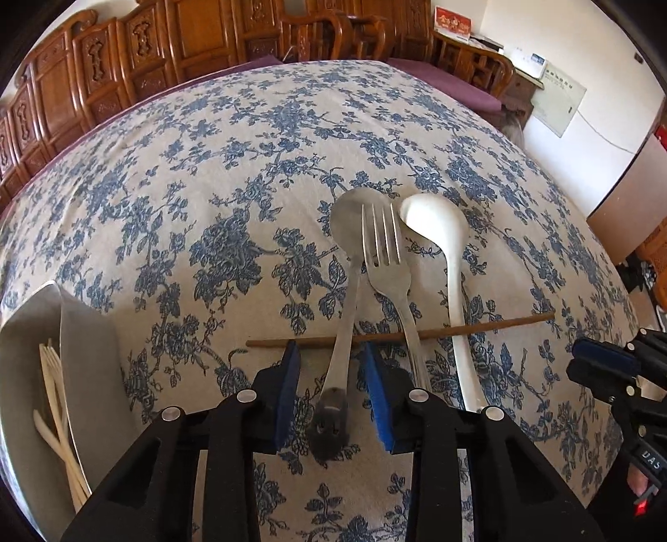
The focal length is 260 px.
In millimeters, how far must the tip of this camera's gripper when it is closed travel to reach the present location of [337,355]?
5

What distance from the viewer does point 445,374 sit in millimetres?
127

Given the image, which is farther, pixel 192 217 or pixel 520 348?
pixel 192 217

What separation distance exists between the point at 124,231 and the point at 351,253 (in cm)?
18.9

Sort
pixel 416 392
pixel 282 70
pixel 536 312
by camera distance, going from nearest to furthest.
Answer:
pixel 416 392
pixel 536 312
pixel 282 70

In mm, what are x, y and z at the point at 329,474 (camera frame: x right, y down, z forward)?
(-2, 93, 100)

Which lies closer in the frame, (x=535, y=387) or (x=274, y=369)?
(x=274, y=369)

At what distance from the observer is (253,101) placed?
0.269m

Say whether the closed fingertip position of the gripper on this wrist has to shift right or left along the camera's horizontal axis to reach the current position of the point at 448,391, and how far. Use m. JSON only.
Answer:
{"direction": "right", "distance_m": 0.064}

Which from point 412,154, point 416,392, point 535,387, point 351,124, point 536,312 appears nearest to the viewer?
point 416,392

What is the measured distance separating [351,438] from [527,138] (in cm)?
188.8

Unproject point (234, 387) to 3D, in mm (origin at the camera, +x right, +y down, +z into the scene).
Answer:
(-51, 53, 117)

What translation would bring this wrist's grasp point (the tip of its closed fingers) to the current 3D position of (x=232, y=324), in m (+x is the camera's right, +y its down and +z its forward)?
(-0.055, -0.012, 0.003)

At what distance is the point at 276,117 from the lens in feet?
0.802

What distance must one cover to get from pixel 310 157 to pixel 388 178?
0.070 metres

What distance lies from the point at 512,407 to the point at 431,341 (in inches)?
2.88

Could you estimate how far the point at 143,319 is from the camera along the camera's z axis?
0.128m

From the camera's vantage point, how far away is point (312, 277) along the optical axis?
5.92 inches

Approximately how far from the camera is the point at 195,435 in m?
0.061

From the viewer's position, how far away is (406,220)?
162 mm

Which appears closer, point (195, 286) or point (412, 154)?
point (195, 286)

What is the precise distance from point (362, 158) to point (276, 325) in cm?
16.4

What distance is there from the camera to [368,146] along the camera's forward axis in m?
0.222

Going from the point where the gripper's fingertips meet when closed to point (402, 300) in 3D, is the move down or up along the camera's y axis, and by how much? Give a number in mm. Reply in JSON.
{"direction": "up", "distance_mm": 25}

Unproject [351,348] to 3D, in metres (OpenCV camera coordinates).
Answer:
(0.010, 0.034, 0.132)

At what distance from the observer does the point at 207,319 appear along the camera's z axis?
0.437 ft

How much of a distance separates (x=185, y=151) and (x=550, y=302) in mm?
371
